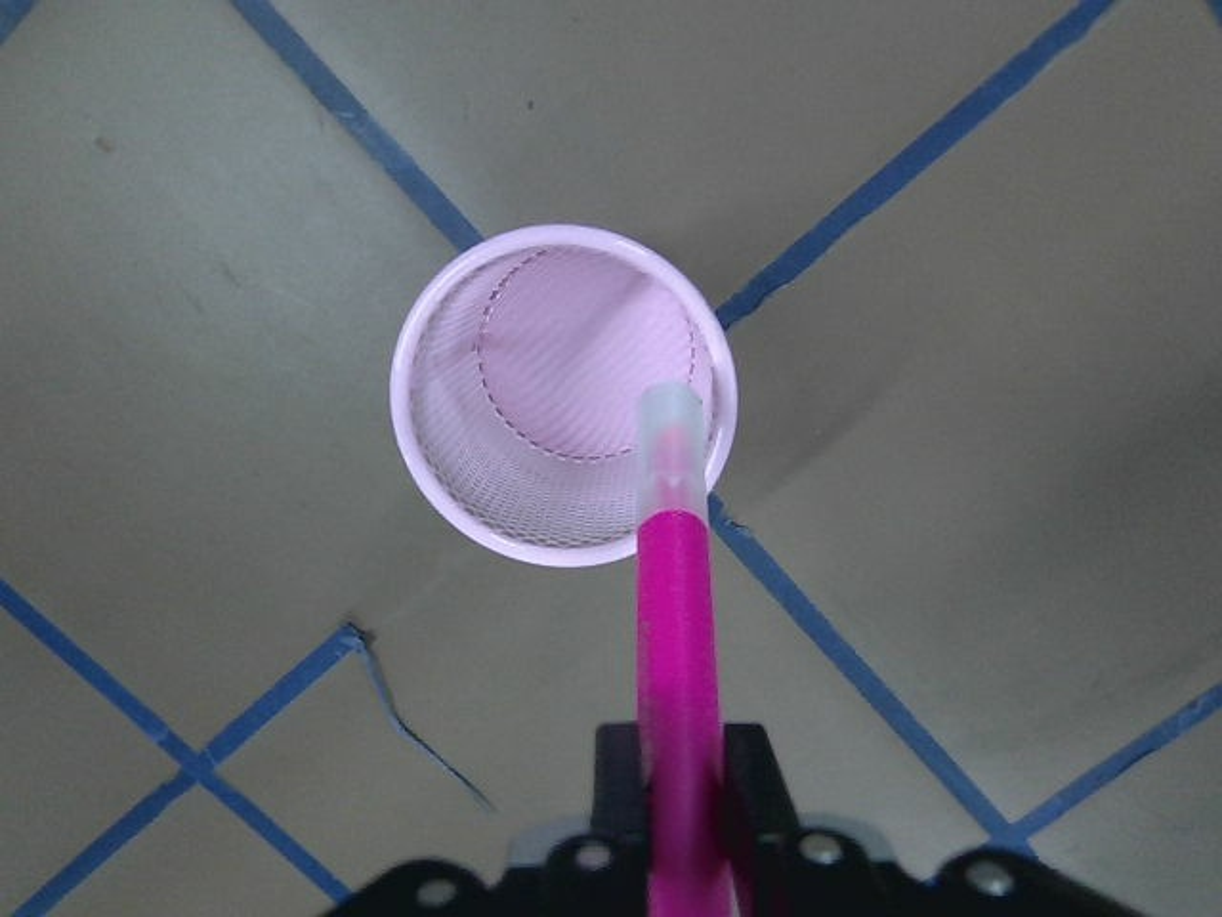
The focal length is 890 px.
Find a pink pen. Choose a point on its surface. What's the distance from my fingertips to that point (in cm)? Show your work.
Where the fingertips would meet: pixel (680, 778), depth ≈ 16.0 cm
Pink pen: pixel (676, 648), depth ≈ 16.8 cm
Ahead = object depth − fingertip depth = 16.8 − 16.0 = 0.8 cm
Right of the fingertips ≈ 0.0 cm
Down from the fingertips ≈ -2.2 cm
Distance = √(ahead² + right² + down²) = √(0.8² + 0.0² + (-2.2)²) = 2.3 cm
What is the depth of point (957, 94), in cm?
29.7
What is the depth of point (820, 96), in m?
0.299
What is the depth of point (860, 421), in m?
0.328
